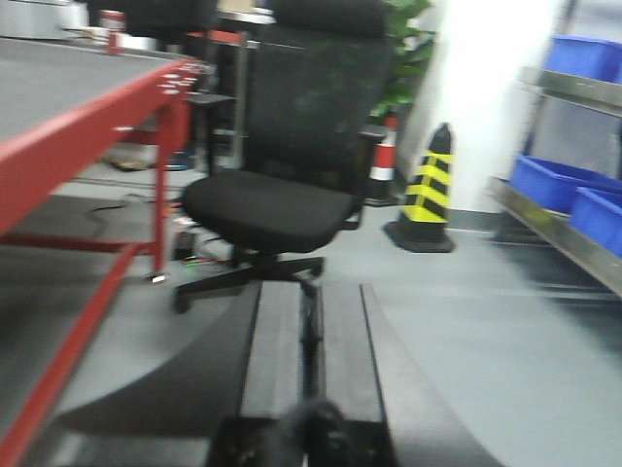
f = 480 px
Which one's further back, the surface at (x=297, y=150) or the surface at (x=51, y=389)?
surface at (x=297, y=150)
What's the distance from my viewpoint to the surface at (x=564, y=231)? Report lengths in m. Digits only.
1.89
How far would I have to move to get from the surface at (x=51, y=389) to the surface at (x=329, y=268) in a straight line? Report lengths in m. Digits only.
1.19
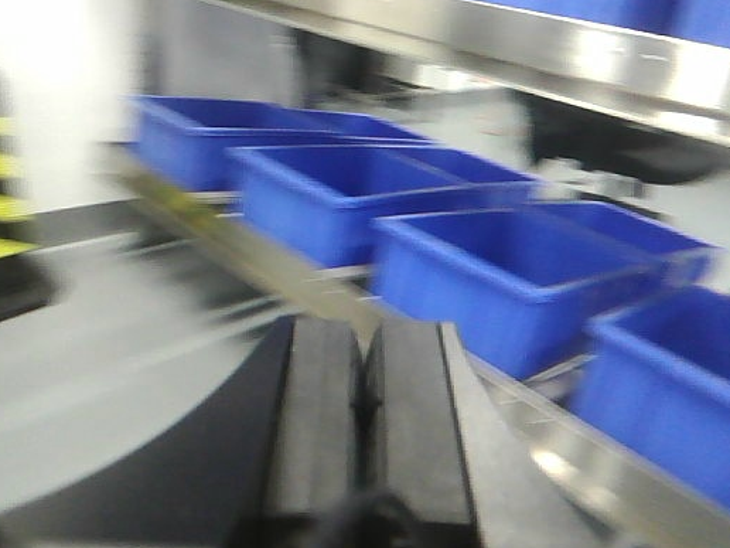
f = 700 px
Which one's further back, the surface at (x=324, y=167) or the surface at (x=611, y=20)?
surface at (x=324, y=167)
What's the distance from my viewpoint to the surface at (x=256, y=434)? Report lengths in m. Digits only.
0.09
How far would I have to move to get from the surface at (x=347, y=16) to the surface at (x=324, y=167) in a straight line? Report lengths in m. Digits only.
0.55
